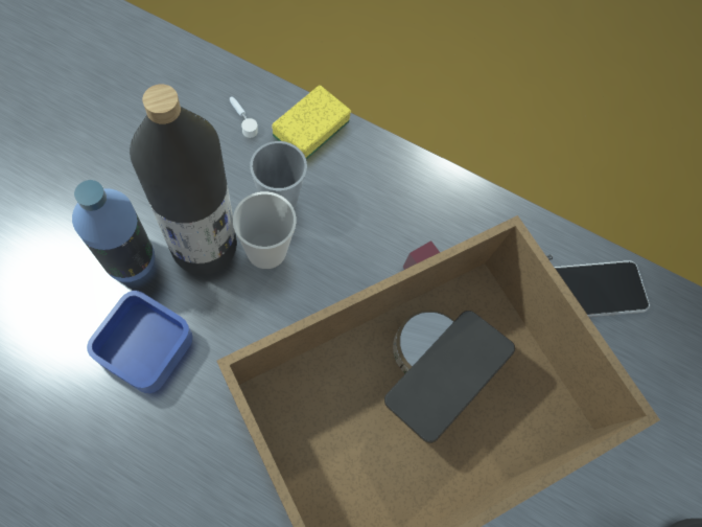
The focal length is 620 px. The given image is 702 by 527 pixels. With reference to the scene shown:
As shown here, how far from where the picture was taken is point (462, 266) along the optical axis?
0.780 m

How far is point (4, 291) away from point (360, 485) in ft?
1.650

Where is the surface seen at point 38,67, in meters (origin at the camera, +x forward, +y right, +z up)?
(0.887, -0.462, 0.290)

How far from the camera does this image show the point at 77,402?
0.719 meters

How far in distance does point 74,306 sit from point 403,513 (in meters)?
0.470

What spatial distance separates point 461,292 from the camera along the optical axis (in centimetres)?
81.8

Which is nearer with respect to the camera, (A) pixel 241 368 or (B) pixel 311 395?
(A) pixel 241 368

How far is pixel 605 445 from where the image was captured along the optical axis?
25.40 inches

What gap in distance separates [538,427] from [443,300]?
188 mm

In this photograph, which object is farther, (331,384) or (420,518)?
(331,384)

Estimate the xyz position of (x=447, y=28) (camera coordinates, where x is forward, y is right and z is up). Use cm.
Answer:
(179.8, 27.5, 67.0)

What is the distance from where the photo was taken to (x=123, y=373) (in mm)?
701

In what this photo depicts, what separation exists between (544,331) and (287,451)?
34.1cm

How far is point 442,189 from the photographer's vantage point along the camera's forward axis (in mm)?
876

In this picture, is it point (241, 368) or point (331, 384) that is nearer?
point (241, 368)

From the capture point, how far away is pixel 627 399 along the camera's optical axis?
0.680m

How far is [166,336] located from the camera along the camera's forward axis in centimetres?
75.7

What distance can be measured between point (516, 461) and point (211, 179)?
0.479m

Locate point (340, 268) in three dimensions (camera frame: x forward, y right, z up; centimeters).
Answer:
(81.7, -1.5, -0.6)

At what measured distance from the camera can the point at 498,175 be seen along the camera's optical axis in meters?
1.631

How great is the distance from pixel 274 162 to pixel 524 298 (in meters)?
0.360
